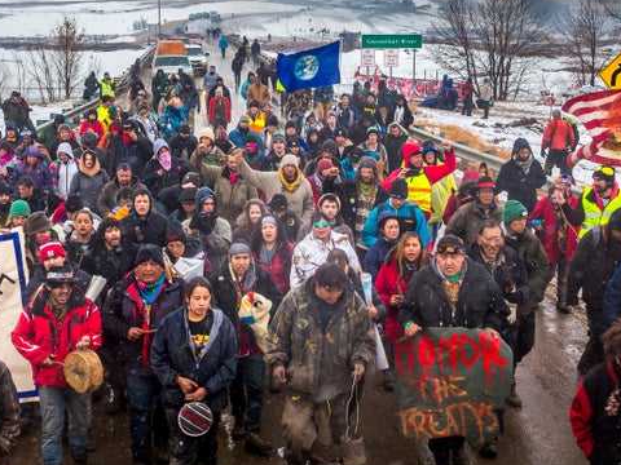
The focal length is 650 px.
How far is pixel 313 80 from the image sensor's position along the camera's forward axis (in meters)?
13.8

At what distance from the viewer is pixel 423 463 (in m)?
5.55

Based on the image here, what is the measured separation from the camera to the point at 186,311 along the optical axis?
15.8 ft

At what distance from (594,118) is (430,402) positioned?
148 inches

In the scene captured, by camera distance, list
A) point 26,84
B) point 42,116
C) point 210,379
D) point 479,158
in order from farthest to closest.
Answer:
1. point 26,84
2. point 42,116
3. point 479,158
4. point 210,379

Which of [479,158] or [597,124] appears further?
[479,158]

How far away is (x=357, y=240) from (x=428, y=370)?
542cm

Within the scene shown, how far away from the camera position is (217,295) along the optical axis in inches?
227

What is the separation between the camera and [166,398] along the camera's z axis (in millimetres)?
4825

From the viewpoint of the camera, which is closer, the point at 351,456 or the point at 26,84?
the point at 351,456

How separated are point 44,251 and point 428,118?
25.7m

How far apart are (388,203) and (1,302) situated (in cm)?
419

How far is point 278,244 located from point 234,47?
2306 inches

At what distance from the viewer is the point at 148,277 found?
5175 millimetres

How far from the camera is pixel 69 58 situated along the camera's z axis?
132ft

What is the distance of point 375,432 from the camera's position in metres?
5.99

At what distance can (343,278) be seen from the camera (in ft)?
15.7

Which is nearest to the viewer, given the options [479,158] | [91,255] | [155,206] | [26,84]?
[91,255]

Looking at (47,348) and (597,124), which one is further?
(597,124)

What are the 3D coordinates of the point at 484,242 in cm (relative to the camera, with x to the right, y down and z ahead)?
(156, 8, 593)

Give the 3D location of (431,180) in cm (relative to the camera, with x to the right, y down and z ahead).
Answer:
(175, -77, 953)

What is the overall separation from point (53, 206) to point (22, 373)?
3503 millimetres

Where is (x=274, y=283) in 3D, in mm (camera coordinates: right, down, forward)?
(-329, 467, 5981)
